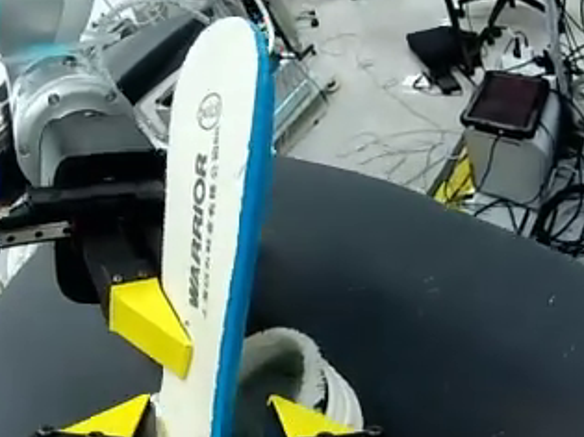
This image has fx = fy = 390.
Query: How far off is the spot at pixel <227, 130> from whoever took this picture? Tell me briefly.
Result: Somewhere near 106 millimetres.
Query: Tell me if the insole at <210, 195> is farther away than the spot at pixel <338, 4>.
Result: no
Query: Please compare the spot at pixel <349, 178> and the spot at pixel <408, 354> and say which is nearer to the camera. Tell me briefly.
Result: Closer: the spot at pixel <408, 354>
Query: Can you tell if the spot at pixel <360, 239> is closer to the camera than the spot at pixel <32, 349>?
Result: yes
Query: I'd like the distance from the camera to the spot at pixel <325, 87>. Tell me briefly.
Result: Looks like 1942 millimetres.
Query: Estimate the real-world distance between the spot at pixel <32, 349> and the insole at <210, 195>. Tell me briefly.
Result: Close to 356 millimetres.
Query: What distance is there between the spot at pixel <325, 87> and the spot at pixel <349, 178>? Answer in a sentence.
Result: It comes to 1776 millimetres.
